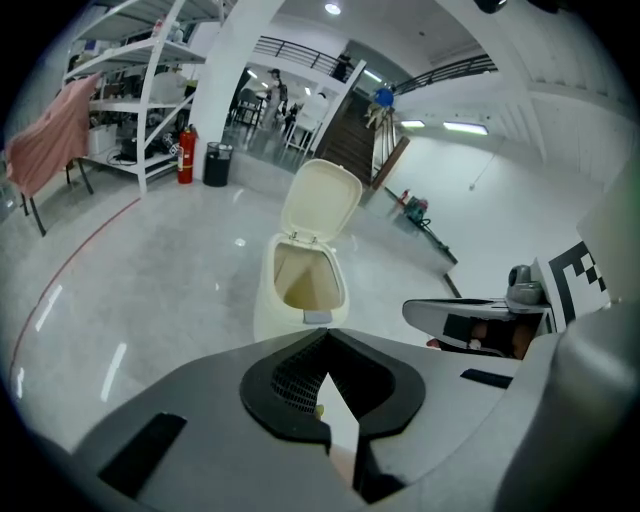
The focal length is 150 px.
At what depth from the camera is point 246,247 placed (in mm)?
814

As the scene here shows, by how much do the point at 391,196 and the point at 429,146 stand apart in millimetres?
1917

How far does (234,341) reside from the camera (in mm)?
477

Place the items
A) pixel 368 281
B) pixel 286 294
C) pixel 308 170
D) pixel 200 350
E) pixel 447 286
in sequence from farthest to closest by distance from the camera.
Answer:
pixel 447 286, pixel 368 281, pixel 286 294, pixel 200 350, pixel 308 170

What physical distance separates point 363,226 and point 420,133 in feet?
15.873

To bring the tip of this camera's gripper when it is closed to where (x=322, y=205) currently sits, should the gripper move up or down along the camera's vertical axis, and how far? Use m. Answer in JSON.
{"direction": "up", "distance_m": 0.190}

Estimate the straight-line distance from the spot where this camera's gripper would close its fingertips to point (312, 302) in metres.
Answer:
0.461

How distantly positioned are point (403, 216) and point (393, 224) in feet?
3.470

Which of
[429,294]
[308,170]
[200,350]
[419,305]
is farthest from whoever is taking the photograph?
[429,294]

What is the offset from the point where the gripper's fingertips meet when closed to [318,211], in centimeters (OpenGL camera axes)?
(-2.2, 17.6, -29.5)

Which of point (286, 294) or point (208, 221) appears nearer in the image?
point (286, 294)

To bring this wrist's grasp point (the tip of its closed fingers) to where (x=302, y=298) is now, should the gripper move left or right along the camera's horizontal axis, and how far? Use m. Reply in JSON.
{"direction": "left", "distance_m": 0.097}

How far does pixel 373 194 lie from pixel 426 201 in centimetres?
116.2

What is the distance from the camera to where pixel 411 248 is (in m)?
1.804

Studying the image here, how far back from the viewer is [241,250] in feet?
2.570

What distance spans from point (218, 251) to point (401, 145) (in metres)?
3.459

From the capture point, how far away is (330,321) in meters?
0.304

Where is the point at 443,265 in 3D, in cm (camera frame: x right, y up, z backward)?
(192.4, -15.0, -206.1)

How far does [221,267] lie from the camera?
0.656m

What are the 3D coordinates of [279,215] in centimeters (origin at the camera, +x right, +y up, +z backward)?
(-36.3, 33.5, -119.3)

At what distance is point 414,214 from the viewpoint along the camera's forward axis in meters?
2.592

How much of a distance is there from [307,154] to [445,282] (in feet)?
10.554

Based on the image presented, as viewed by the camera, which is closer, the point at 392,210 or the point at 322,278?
the point at 322,278

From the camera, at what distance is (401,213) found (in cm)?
254.2

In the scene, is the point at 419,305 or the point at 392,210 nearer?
the point at 419,305

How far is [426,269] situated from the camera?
6.599 ft

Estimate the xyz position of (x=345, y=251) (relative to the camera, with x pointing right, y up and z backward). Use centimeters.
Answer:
(18.6, 4.0, -127.6)
